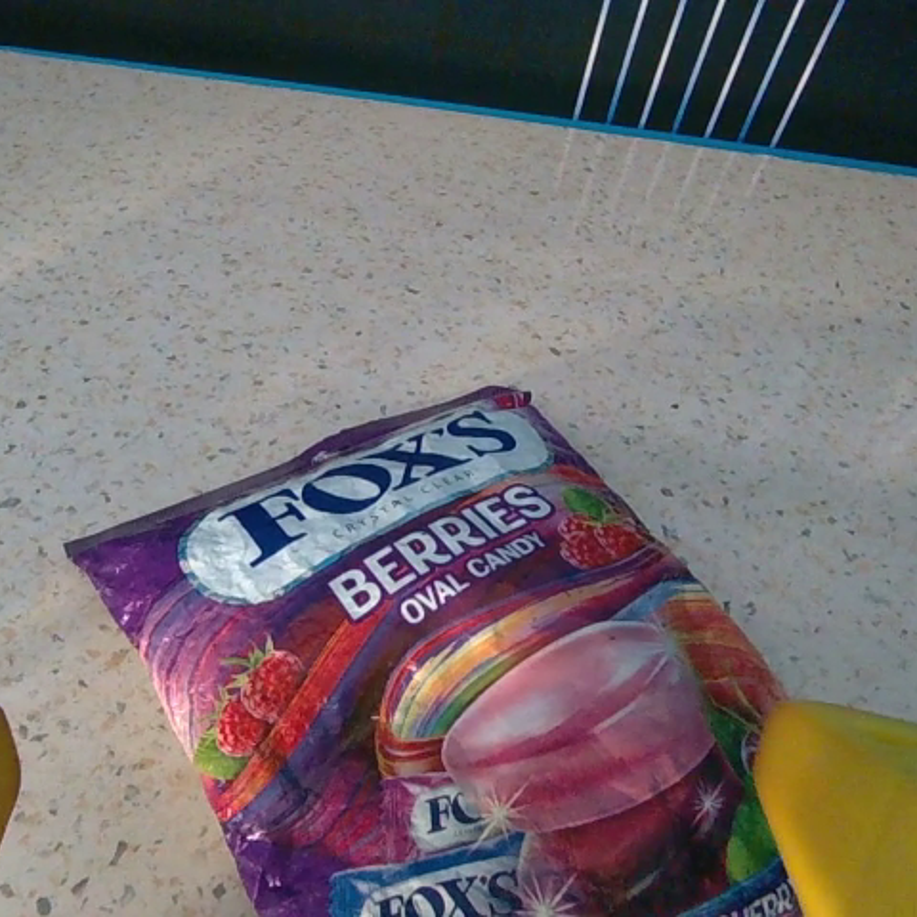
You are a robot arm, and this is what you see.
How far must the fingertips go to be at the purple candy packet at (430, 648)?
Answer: I'd put it at 2 inches.
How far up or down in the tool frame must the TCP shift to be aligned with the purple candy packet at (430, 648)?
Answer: It's 1 inch down.
